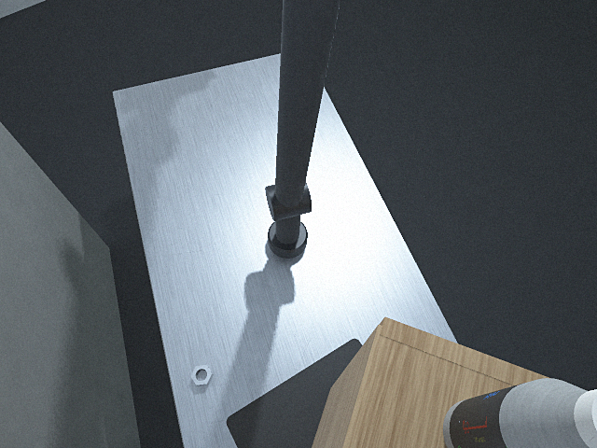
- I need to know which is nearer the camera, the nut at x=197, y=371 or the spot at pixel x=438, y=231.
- The nut at x=197, y=371.
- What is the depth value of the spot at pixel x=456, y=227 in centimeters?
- 179 centimetres.
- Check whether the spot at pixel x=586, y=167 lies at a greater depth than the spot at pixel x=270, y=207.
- Yes.
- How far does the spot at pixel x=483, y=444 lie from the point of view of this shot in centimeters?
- 27 centimetres.
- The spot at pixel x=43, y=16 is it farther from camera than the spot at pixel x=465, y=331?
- Yes.
